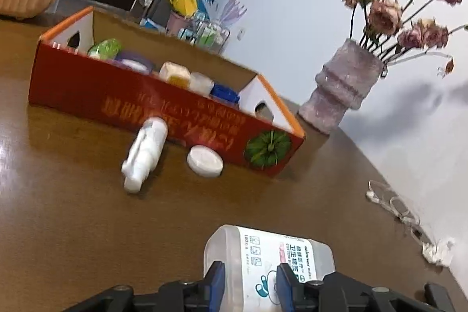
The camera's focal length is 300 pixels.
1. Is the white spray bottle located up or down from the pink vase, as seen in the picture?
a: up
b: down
b
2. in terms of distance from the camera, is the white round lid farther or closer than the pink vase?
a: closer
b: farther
a
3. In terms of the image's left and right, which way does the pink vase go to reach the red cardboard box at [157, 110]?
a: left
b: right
a
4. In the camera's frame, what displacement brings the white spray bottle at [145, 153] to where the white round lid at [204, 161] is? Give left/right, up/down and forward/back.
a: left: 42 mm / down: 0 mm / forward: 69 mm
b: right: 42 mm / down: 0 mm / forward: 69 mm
b
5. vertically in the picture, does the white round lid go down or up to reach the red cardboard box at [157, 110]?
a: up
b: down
a
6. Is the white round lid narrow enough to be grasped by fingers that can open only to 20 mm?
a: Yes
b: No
b
